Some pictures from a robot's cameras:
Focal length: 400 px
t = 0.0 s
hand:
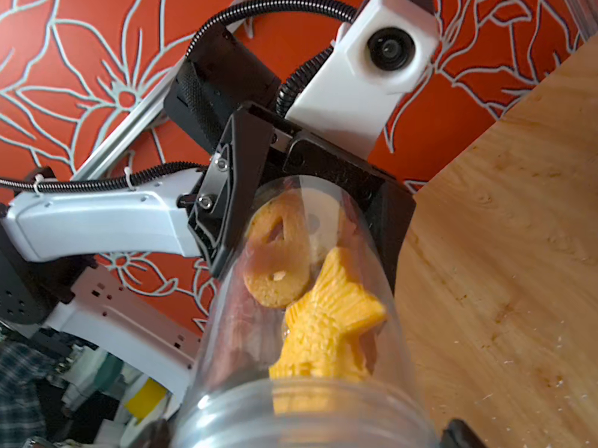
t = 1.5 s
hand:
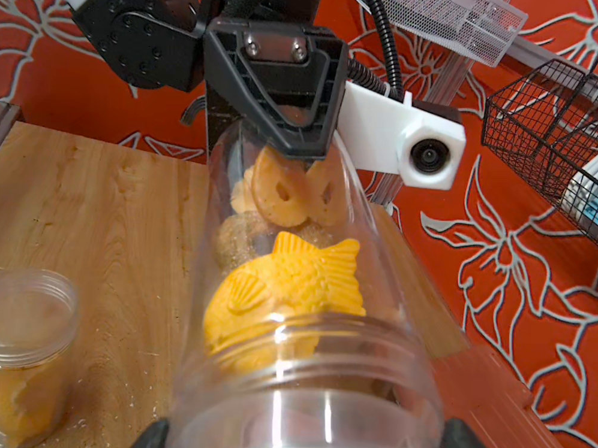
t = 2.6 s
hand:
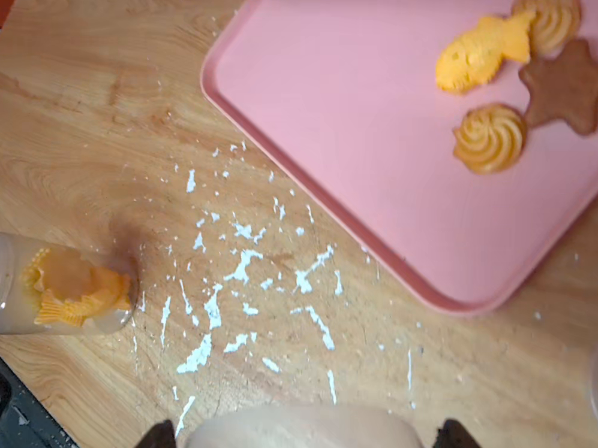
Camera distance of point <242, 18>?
I'd estimate 363mm.
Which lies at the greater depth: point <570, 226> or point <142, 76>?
The more distant is point <142, 76>.
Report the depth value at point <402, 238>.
It's roughly 258mm from the lens.
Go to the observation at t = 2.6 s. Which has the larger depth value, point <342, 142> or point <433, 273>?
It would be point <342, 142>.
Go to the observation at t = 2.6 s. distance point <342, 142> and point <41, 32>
Best guess: 495mm.
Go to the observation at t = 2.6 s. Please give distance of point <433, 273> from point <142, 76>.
Straight line: 351mm.
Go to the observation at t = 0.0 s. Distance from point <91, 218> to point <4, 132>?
It's about 438mm.
